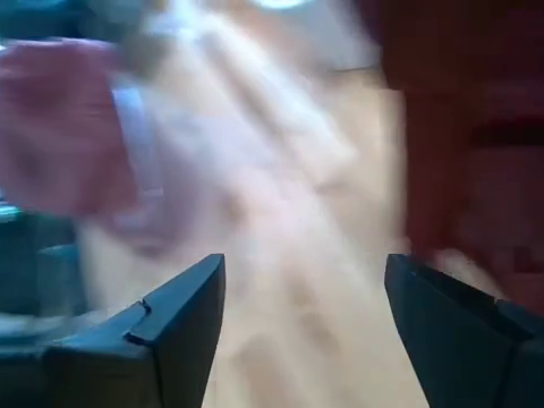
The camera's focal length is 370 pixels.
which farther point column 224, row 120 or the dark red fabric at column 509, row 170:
point column 224, row 120
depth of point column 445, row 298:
7.5 cm
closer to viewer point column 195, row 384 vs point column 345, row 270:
point column 195, row 384
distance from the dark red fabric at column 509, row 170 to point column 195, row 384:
17.3 cm
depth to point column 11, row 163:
32.4 cm
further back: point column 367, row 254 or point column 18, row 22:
point column 18, row 22
